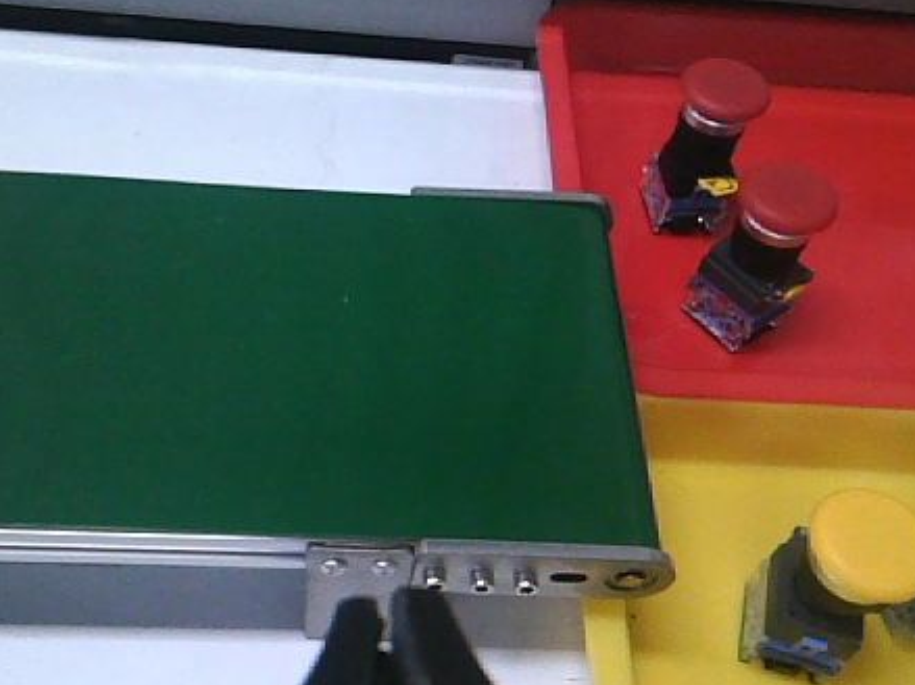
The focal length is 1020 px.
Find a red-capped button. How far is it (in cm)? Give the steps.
Location: (724, 86)
Opposite edges: (684, 91), (768, 91)
Size in the image = 768 − 684 = 84 px
Physical size ≈ 3.5 cm
Distance = focal length × physical size / size in the image = 1020 × 3.5 / 84 = 42.5 cm
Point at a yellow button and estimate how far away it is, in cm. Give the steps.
Location: (874, 552)
Opposite edges: (872, 492), (872, 604)
Size in the image = 604 − 492 = 112 px
Physical size ≈ 3.6 cm
Distance = focal length × physical size / size in the image = 1020 × 3.6 / 112 = 32.8 cm
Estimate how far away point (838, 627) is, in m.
0.33
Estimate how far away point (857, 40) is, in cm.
53.2
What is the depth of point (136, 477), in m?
0.32
